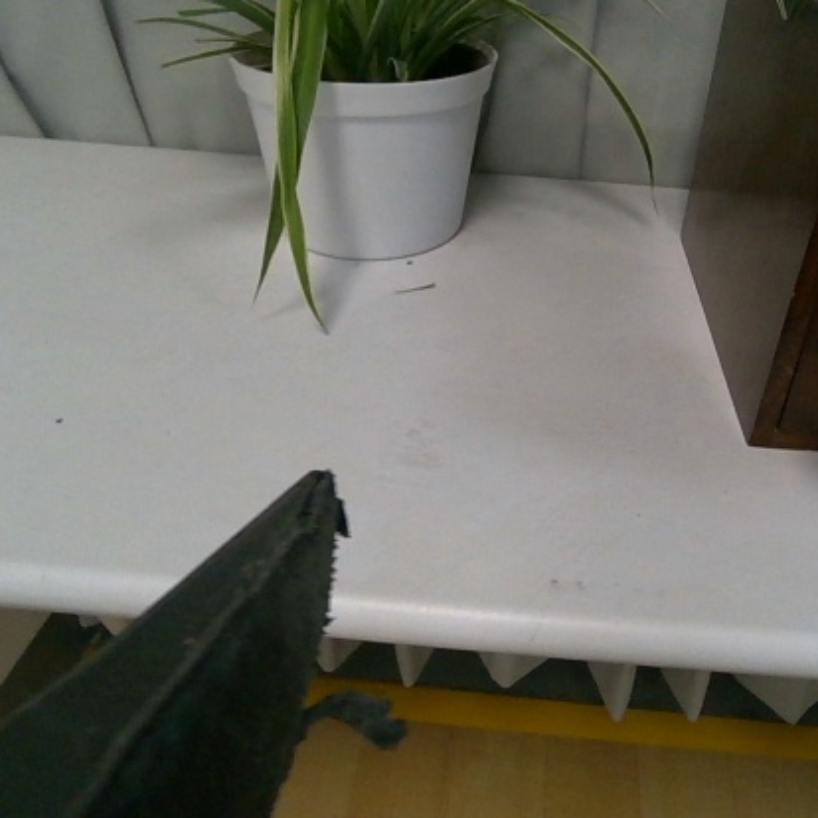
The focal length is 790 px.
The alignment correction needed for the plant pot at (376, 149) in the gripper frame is 9.7 centimetres to the left and 7.1 centimetres down.
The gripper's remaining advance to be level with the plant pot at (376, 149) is 42.3 centimetres.
